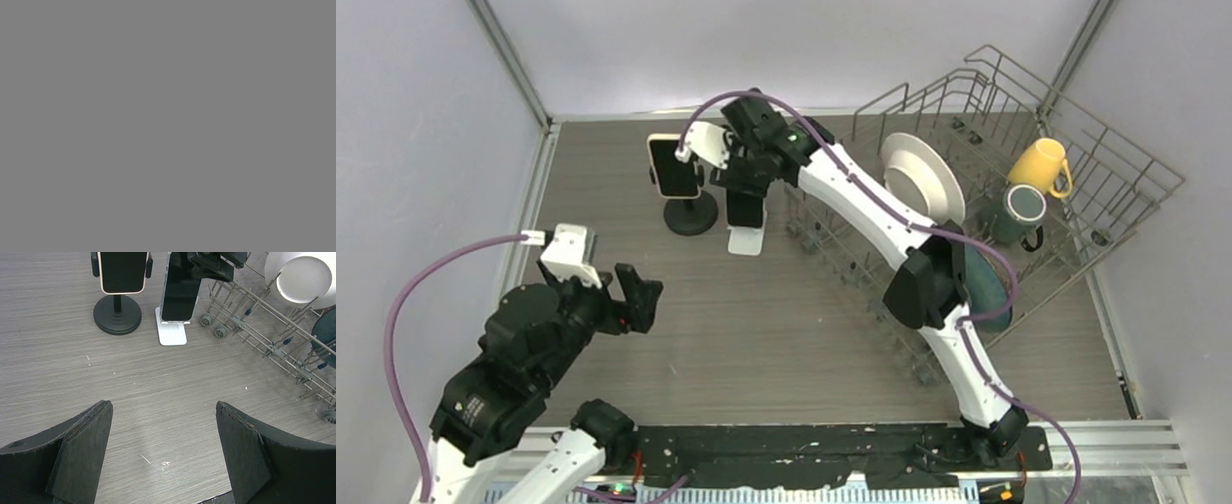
left or right for the pale case at (122,270)
Answer: left
Is the fingertip distance to the black round-based holder at (116,315) shorter than 170 mm? Write 1 for yes and 0 for no.
Answer: 0
Measured only along the gripper's pointing direction, how far away from the fingertips is the pale case at (122,270), in millimetres?
Answer: 258
